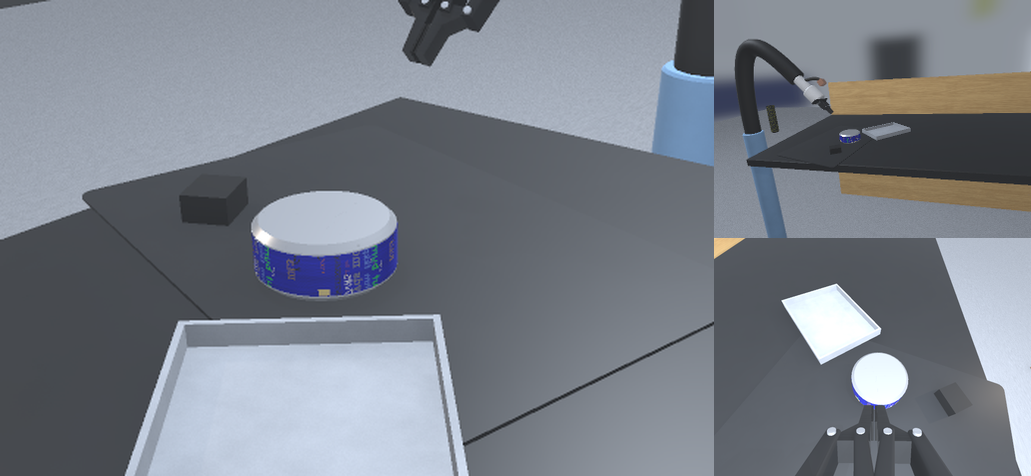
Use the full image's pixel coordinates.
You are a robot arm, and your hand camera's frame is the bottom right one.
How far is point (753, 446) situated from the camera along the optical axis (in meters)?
0.184

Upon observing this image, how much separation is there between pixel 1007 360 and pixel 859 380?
1.441 m

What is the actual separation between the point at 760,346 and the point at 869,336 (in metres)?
0.199

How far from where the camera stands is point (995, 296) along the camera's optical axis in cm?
166.1

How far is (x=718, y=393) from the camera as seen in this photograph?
217 mm

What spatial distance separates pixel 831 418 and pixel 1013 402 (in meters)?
1.266

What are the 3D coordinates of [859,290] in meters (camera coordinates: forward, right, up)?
(0.387, -0.033, 0.176)

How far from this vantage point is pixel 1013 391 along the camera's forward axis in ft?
3.320

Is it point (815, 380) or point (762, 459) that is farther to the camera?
point (815, 380)

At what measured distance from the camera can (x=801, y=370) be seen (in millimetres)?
246

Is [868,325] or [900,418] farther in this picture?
[868,325]

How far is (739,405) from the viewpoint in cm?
20.8

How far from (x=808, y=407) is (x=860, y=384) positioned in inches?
3.38

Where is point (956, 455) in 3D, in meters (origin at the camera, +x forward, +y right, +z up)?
(0.198, 0.113, -0.133)

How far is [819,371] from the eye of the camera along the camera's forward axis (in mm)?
248

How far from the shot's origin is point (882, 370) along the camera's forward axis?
220 millimetres

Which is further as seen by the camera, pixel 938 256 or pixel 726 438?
pixel 938 256

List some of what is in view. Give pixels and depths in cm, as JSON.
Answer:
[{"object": "can", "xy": [879, 380], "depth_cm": 21.0}, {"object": "block", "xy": [952, 399], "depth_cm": 22.0}, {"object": "tray", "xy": [830, 321], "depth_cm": 30.9}]
